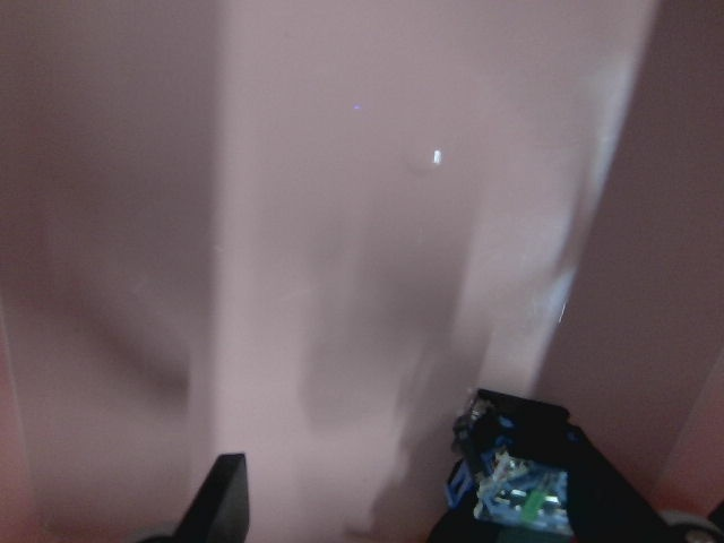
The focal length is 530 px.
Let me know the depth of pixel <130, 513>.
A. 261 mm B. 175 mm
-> B
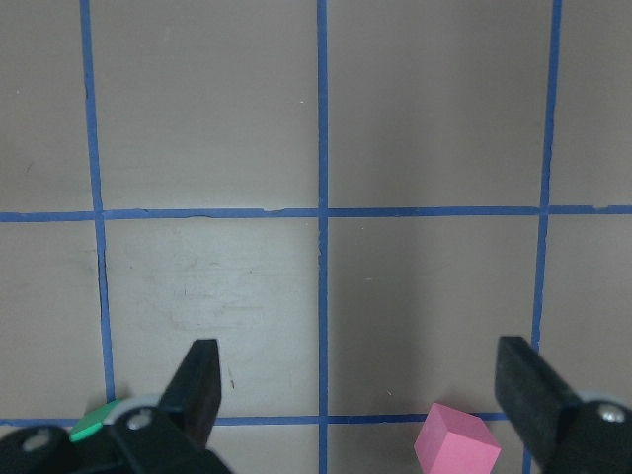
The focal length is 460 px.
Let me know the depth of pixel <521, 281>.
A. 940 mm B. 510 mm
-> B
